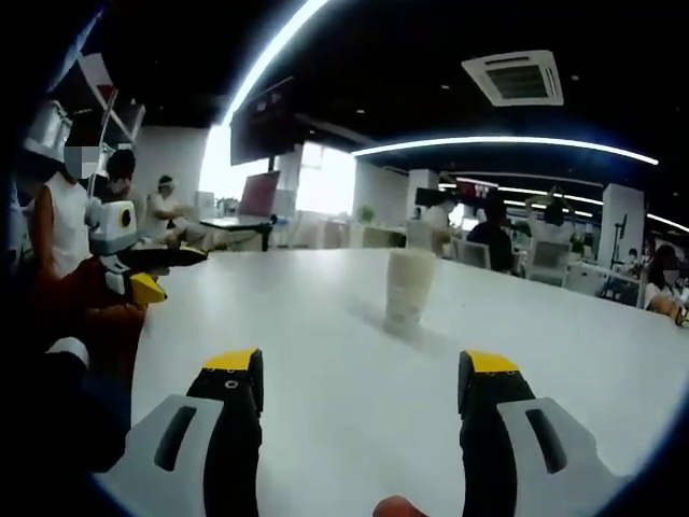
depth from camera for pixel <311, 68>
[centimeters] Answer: Its depth is about 228.9 centimeters.
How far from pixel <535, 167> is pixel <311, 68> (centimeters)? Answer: Roughly 515.5 centimeters in a straight line.
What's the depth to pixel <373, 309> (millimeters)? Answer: I'd estimate 436 millimeters.
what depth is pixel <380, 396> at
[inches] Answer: It's 7.9 inches away.
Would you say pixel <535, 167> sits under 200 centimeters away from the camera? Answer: no
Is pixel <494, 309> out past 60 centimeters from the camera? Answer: no
